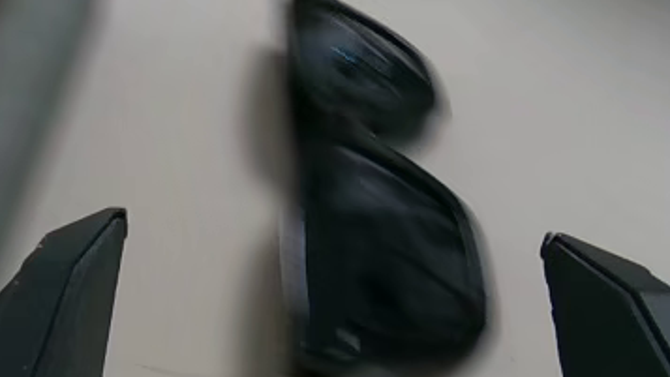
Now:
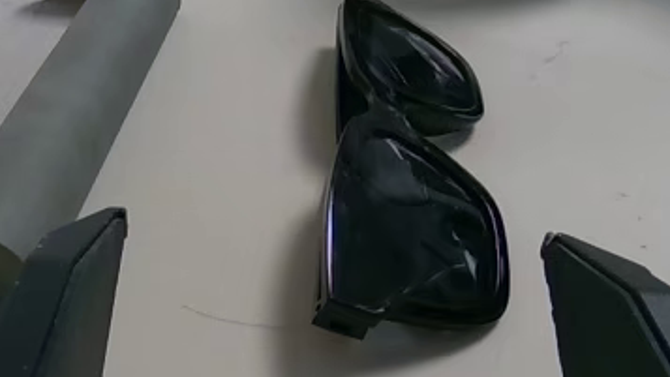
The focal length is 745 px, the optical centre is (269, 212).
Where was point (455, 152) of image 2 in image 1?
[424, 160]
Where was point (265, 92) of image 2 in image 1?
[205, 103]
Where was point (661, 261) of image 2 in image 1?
[644, 261]
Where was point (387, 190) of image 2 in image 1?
[356, 210]
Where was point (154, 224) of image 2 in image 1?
hidden
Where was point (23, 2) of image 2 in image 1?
out of view
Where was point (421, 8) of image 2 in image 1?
out of view
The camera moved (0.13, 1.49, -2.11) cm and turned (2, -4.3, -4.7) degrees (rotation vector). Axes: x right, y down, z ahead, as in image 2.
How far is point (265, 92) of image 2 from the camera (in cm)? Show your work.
Match in image 1: (205, 103)
Lens distortion: small
With the camera's turn undone = (205, 103) rotated by (-2, 4.3, 4.7) degrees = (269, 127)
Shift in y = 127 − 92 = 35 px
Pixels from centre = 127 − 212 = -85 px
Depth = (focal length × move down − pixels from centre × move ahead) ÷ shift = (745 × 1.49 − (-85) × (-2.11)) ÷ 35 = (1110.05 − 179.35) ÷ 35 = 930.7 ÷ 35 = 26.6 cm
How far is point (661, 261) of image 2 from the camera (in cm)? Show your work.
Match in image 1: (644, 261)
Lens distortion: small
With the camera's turn undone = (644, 261) rotated by (-2, 4.3, 4.7) degrees = (712, 324)
Shift in y = 324 − 261 = 63 px
Pixels from centre = 324 − 212 = 112 px
Depth = (focal length × move down − pixels from centre × move ahead) ÷ shift = (745 × 1.49 − 112 × (-2.11)) ÷ 63 = (1110.05 − (-236.32)) ÷ 63 = 1346.37 ÷ 63 = 21.4 cm
